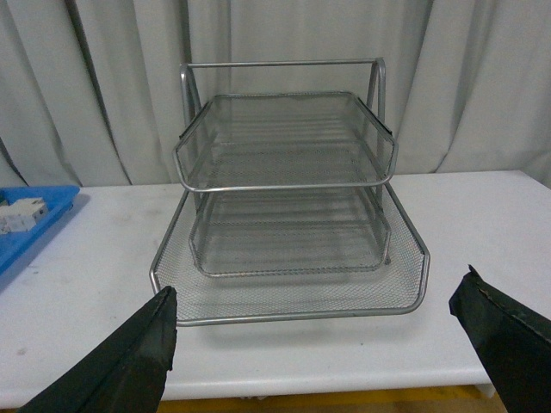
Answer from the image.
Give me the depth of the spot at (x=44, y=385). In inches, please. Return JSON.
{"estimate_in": 14.3}
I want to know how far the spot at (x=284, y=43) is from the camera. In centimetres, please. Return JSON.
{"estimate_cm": 60.1}
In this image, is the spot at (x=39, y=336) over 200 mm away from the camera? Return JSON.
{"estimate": true}
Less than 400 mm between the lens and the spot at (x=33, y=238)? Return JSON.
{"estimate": false}
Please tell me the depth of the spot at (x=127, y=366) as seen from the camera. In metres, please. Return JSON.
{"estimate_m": 0.072}
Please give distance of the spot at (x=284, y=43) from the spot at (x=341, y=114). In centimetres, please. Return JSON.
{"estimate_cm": 17.2}
